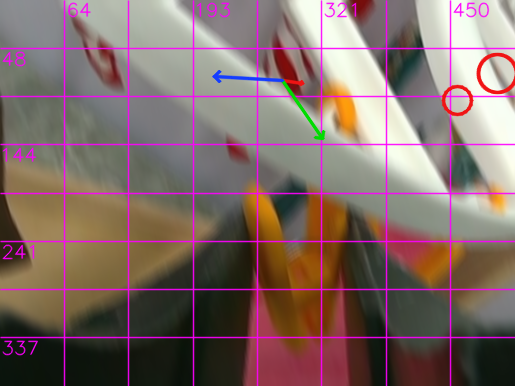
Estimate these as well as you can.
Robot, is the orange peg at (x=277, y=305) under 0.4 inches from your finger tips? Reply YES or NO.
NO
